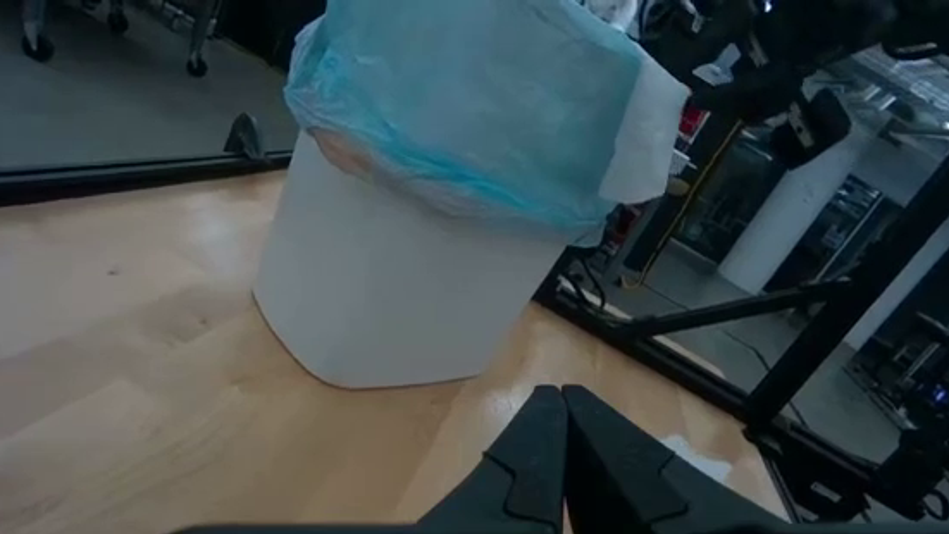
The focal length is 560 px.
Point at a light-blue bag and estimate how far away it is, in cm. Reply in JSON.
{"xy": [472, 88], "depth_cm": 30.9}
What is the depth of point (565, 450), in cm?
7.9
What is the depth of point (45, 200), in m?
0.412
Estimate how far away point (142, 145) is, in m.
2.412
